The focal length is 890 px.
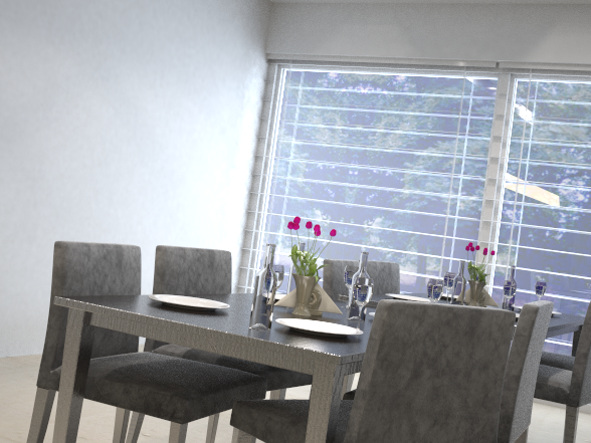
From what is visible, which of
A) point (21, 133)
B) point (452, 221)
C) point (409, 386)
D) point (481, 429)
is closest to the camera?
point (409, 386)

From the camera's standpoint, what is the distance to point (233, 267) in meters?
6.56

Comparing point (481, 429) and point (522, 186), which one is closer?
point (481, 429)

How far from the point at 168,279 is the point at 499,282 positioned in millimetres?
3412

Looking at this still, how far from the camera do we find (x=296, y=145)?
6.59 meters

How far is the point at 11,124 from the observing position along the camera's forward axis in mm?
4499

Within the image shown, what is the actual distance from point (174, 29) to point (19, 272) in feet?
6.10

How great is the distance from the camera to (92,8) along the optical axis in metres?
4.91

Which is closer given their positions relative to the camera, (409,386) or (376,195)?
(409,386)

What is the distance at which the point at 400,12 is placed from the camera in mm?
6088

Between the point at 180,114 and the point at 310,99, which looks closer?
the point at 180,114

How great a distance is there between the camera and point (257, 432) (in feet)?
6.88

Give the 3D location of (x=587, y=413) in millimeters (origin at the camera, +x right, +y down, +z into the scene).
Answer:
(1743, 1142, 5359)

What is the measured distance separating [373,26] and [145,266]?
2.30 metres

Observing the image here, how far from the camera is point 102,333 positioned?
8.21 ft

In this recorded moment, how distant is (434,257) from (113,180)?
7.30 ft

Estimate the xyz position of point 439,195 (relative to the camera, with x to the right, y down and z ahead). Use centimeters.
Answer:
(98, -18, 605)

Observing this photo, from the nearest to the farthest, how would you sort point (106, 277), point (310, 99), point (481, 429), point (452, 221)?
point (481, 429)
point (106, 277)
point (452, 221)
point (310, 99)

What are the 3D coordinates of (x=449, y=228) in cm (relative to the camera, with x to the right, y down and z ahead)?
(104, 5, 600)

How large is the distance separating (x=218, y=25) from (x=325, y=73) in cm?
94

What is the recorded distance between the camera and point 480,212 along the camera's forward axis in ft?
19.4

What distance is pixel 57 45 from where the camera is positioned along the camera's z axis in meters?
4.71

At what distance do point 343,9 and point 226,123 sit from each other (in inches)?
46.0
